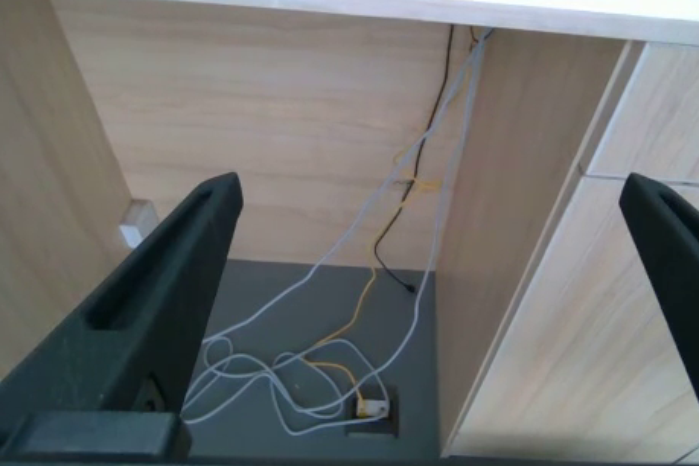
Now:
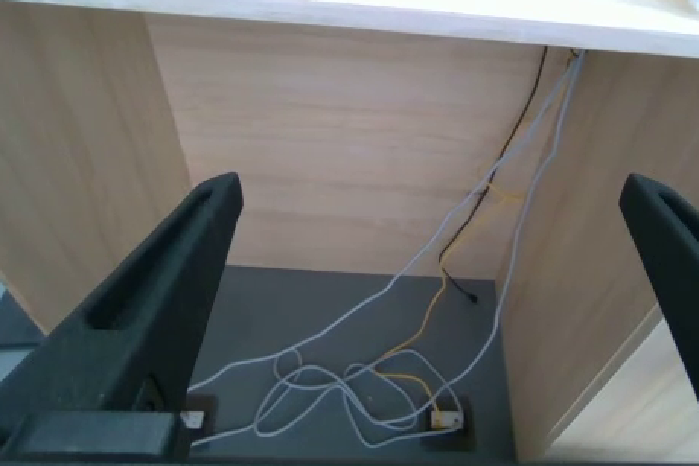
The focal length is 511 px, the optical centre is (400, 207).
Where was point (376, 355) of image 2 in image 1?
[308, 344]
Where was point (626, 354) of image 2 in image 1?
[500, 336]
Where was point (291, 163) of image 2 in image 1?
[217, 151]
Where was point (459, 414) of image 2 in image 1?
[385, 403]
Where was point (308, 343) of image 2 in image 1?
[234, 331]
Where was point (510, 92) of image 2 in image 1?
[423, 79]
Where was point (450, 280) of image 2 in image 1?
[385, 271]
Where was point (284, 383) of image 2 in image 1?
[212, 370]
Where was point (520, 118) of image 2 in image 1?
[436, 106]
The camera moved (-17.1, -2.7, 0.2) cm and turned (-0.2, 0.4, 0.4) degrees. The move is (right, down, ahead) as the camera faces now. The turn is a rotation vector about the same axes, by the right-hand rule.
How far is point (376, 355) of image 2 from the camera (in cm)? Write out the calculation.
Same point in image 1: (308, 344)
Lens distortion: small
Without the rotation = (308, 344) rotated by (0.2, -0.4, -0.4) degrees = (305, 343)
Parallax in x = 305 - 376 = -71 px
Pixels from centre = 305 - 400 = -95 px
Depth = (focal length * move right - pixels from centre * move ahead) / parallax = (511 * (-17.1) - (-95) * 0.2) / (-71) = (-8738.1 - (-19)) / (-71) = -8719.1 / (-71) = 122.8 cm
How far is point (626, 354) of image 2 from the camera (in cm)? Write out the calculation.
Same point in image 1: (500, 336)
Lens distortion: small
Without the rotation = (500, 336) rotated by (0.2, -0.4, -0.4) degrees = (497, 333)
Parallax in x = 497 - 626 = -129 px
Pixels from centre = 497 - 400 = 97 px
Depth = (focal length * move right - pixels from centre * move ahead) / parallax = (511 * (-17.1) - 97 * 0.2) / (-129) = (-8738.1 - 19.4) / (-129) = -8757.5 / (-129) = 67.9 cm
